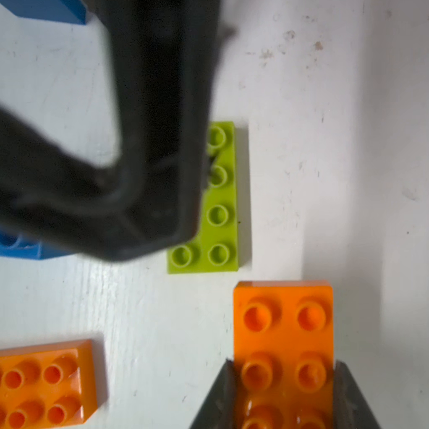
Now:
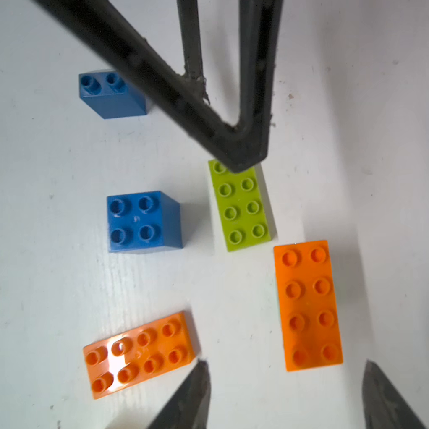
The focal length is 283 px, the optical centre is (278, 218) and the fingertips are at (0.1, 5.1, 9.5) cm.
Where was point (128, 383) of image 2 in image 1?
out of view
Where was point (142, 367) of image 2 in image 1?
[8, 418]
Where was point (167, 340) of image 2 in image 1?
[50, 388]
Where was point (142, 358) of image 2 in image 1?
[10, 404]
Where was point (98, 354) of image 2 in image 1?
out of view
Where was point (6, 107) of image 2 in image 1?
out of view
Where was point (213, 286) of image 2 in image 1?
[141, 314]
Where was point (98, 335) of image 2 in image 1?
out of view
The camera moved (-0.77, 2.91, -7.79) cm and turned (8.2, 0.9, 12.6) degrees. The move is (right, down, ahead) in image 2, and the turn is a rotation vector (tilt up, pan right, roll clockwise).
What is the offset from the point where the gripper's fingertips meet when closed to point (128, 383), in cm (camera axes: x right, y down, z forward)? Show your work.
Match in image 1: out of view, so can't triangulate
Depth ≈ 18.1 cm
Right of the camera ≈ -9.7 cm
Down from the camera ≈ 9.8 cm
From the fingertips = (right, down, depth) - fingertips = (-9.7, 9.8, 18.1) - (0.1, 5.1, 9.5) = (-9.8, 4.7, 8.6) cm
If I closed now, would that point be between the fingertips? no
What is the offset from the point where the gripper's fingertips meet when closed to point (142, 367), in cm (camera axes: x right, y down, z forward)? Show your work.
Match in image 1: (8, 418)
Lens distortion: small
With the camera's turn undone = (8, 418) rotated by (-8.2, -0.9, -12.6) degrees = (23, 557)
Shift in y = 557 - 367 = 190 px
Pixels from centre = 557 - 218 = 339 px
Depth = (focal length · move down - pixels from centre · move ahead) / shift = (283 · 2.91 - 339 · (-7.79)) / 190 = (823.53 - (-2640.81)) / 190 = 3464.34 / 190 = 18.2 cm
Right of the camera ≈ -8.8 cm
Down from the camera ≈ 9.0 cm
From the fingertips = (right, down, depth) - fingertips = (-8.8, 9.0, 18.2) - (0.1, 5.1, 9.5) = (-8.9, 3.9, 8.7) cm
If I closed now, would that point be between the fingertips? no
